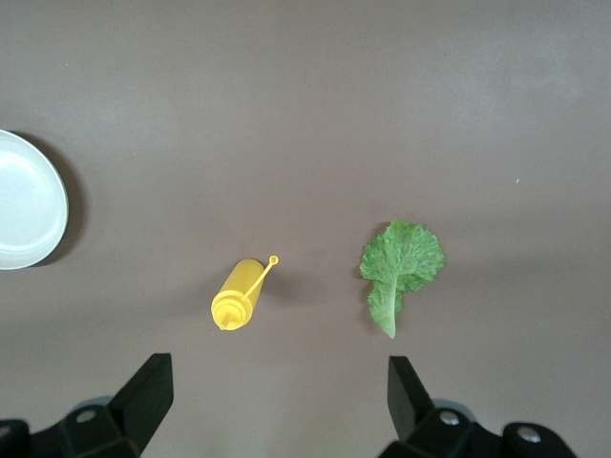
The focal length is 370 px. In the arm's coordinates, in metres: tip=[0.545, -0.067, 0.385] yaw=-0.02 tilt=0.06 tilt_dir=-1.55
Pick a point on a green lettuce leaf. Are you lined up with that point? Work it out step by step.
Green lettuce leaf: at (404, 258)
Going straight down, the gripper lands at: (297, 225)
Offset right in the picture ≈ 0.155 m
Offset up in the picture ≈ -0.047 m
Picture right, in the arm's axes = (cos(yaw), sin(yaw)) = (cos(-0.02), sin(-0.02)) = (1.000, -0.020)
Picture up, in the arm's axes = (-sin(yaw), cos(yaw)) = (0.020, 1.000)
Move = offset right × picture right + offset up × picture up = 0.155 × (1.000, -0.020) + (-0.047) × (0.020, 1.000) = (0.154, -0.050) m
Goal = tip + move = (0.545, -0.067) + (0.154, -0.050) = (0.699, -0.117) m
Length of the move = √(0.154² + (-0.050)²) = 0.162 m
Lined up (within 0.02 m)? 0.162 ≥ 0.02, so no
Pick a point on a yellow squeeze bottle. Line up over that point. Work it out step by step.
Yellow squeeze bottle: at (234, 302)
Going straight down, the gripper lands at: (297, 225)
Offset right in the picture ≈ -0.070 m
Offset up in the picture ≈ -0.063 m
Picture right, in the arm's axes = (cos(yaw), sin(yaw)) = (cos(-0.02), sin(-0.02)) = (1.000, -0.020)
Picture up, in the arm's axes = (-sin(yaw), cos(yaw)) = (0.020, 1.000)
Move = offset right × picture right + offset up × picture up = -0.070 × (1.000, -0.020) + (-0.063) × (0.020, 1.000) = (-0.071, -0.062) m
Goal = tip + move = (0.545, -0.067) + (-0.071, -0.062) = (0.474, -0.129) m
Length of the move = √((-0.071)² + (-0.062)²) = 0.094 m
Already lined up (within 0.02 m)? 0.094 ≥ 0.02, so no
